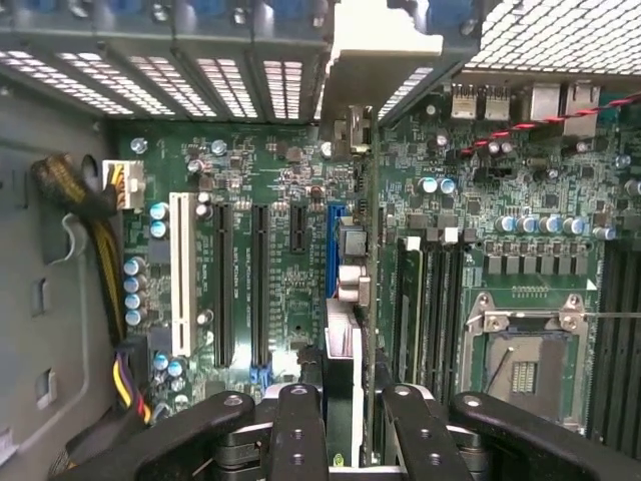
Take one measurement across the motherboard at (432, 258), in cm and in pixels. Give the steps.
Real span ≈ 27.5 cm
Opposite edges: (124, 244), (602, 267)
Span in the image = √((602 − 124)² + (267 − 244)²) = 479 px
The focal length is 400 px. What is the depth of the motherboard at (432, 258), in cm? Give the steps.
Distance from the camera = focal length × real span / span in the image = 400 × 27.5 / 479 = 23.0 cm
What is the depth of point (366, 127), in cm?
12.5
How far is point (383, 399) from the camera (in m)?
0.107
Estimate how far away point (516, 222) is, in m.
0.224
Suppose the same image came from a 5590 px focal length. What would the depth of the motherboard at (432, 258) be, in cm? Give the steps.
Distance from the camera = focal length × real span / span in the image = 5590 × 27.5 / 479 = 320.9 cm
